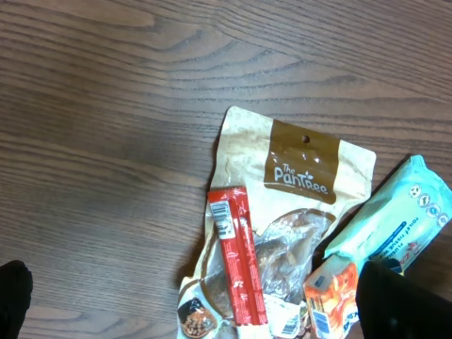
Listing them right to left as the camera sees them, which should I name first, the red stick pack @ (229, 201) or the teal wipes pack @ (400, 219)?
the teal wipes pack

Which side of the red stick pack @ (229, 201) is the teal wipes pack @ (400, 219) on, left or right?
right

